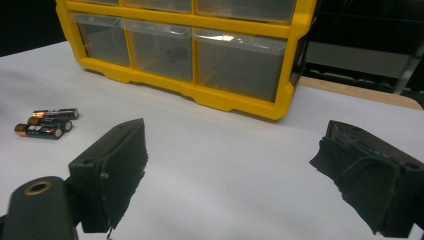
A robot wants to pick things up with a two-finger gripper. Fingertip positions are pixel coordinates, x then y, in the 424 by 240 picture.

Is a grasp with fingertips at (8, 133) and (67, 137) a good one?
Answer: Yes

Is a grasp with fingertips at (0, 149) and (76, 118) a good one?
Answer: No

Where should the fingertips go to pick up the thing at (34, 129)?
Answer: [[9, 131], [75, 133]]

